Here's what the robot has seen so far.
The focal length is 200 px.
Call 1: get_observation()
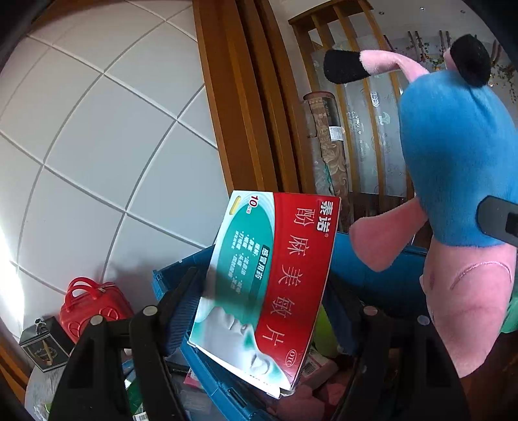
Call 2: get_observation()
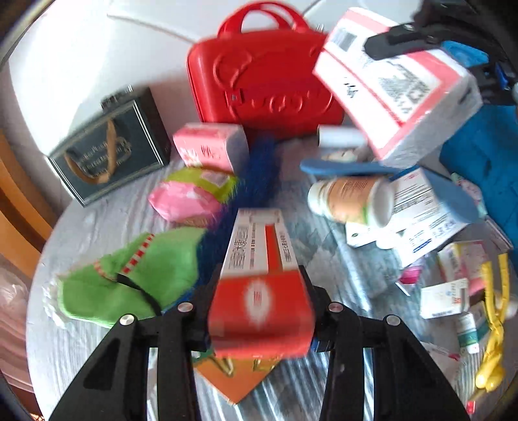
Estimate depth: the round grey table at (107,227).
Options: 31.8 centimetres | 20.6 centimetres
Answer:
31.8 centimetres
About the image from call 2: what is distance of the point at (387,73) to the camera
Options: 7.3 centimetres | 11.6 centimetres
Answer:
7.3 centimetres
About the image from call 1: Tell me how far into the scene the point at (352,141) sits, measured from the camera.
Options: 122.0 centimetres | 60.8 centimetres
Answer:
122.0 centimetres
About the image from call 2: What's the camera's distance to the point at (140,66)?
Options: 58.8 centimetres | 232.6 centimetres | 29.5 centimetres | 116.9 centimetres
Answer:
29.5 centimetres
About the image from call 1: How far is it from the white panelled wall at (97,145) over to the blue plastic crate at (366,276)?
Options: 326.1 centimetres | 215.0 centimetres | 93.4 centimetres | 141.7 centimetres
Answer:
93.4 centimetres
